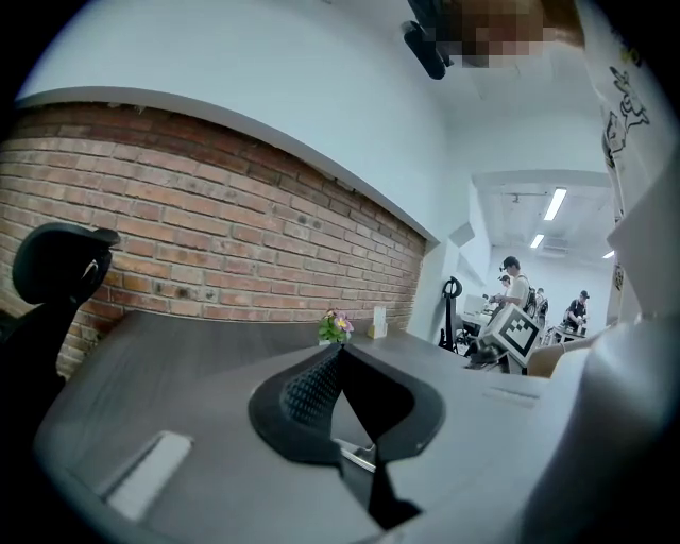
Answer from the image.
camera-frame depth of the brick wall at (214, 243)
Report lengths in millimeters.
449 millimeters
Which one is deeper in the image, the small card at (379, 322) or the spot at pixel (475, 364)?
the small card at (379, 322)
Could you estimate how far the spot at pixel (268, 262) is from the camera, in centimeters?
57.4 centimeters
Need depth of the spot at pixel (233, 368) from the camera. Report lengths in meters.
0.302 meters
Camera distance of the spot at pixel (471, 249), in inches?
78.6 inches
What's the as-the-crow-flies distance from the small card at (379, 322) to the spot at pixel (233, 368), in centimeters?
59.5 centimeters
